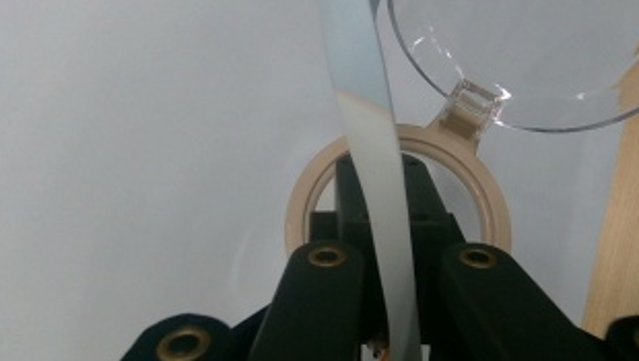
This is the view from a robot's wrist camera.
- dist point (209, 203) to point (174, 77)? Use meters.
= 0.084
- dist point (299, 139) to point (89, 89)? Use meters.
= 0.133
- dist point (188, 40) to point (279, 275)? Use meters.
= 0.159
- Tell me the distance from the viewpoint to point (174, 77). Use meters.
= 0.283
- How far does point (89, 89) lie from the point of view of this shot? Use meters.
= 0.283
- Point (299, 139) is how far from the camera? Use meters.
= 0.267
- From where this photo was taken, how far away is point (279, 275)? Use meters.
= 0.245
